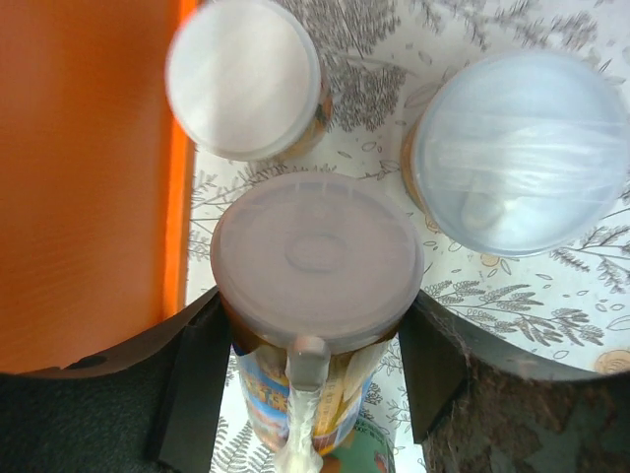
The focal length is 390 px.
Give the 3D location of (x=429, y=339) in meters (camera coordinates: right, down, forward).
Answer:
(0.030, 0.026, 0.103)

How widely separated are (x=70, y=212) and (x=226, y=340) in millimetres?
96

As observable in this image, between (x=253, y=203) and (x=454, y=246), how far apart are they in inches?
5.90

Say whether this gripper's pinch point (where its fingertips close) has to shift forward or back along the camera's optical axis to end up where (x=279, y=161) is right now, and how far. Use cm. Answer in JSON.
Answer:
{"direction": "forward", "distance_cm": 8.6}

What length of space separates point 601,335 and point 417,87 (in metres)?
0.183

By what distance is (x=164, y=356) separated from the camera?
0.080 m

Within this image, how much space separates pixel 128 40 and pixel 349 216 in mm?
149

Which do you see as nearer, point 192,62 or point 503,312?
point 192,62

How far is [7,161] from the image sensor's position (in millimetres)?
134

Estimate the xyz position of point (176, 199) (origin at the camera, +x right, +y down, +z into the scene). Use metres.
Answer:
(-0.087, -0.026, 0.237)

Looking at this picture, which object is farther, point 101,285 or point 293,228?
point 101,285

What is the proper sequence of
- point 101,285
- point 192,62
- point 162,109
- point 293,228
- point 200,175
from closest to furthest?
1. point 293,228
2. point 192,62
3. point 101,285
4. point 162,109
5. point 200,175

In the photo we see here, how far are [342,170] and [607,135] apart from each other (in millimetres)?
132

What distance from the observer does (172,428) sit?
0.083m

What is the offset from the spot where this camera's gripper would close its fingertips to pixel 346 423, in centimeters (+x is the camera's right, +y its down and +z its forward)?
(1.2, 5.8, 1.3)

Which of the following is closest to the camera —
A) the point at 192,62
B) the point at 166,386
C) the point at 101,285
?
the point at 166,386

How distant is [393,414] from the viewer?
0.255 metres

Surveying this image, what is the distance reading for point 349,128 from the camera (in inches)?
8.92

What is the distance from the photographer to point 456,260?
0.760ft

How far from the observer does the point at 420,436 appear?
0.113 metres

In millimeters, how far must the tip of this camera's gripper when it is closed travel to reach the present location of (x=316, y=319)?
50

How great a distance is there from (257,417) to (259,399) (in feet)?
0.082

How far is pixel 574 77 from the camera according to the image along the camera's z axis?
13.0 cm

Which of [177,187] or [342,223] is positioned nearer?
[342,223]

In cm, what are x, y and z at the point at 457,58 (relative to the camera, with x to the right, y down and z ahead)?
(7.7, -10.1, 21.2)

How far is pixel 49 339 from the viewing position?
164 millimetres

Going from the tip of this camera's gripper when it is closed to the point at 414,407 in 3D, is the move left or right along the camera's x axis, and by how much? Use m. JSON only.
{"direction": "right", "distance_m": 0.031}
